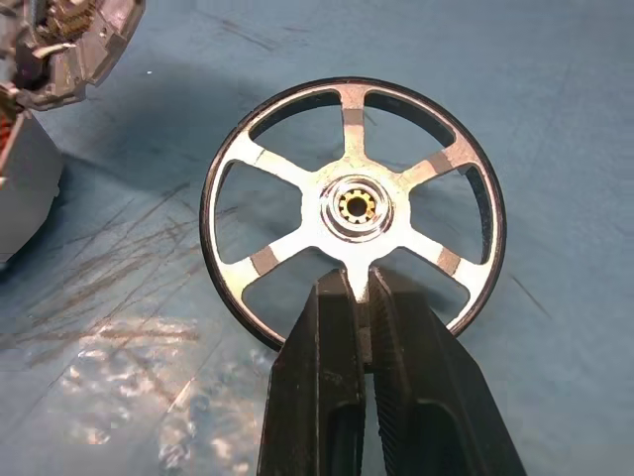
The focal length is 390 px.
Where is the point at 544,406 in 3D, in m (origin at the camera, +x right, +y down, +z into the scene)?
(0.069, 0.049, 0.115)

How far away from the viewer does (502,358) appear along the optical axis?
12.3cm

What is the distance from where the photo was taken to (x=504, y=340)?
0.412ft

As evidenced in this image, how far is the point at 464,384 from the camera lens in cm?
6.4

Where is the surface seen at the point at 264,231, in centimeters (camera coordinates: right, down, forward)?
(-1.8, -0.3, 15.1)

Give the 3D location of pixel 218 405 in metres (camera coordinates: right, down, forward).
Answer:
(-0.029, 0.051, 0.119)

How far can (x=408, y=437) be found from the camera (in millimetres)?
63

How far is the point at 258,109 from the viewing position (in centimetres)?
10.5

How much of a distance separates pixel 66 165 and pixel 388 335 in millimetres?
170

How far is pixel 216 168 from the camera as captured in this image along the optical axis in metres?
0.104

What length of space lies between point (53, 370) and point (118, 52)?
102 mm

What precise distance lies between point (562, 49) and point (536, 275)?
0.492 feet

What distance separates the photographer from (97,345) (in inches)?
5.05

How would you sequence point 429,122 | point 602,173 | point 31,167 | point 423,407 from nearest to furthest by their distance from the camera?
1. point 423,407
2. point 429,122
3. point 31,167
4. point 602,173

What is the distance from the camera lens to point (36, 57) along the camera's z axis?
0.132m

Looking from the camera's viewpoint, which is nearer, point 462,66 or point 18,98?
point 18,98

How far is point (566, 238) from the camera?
147 millimetres

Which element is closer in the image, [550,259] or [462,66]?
[550,259]

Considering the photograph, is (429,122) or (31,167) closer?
(429,122)

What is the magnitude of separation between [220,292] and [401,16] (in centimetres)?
21.7

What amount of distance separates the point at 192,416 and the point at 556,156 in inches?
6.93

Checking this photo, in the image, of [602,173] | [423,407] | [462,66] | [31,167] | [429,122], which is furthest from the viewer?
[462,66]

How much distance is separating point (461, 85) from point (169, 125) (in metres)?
0.147
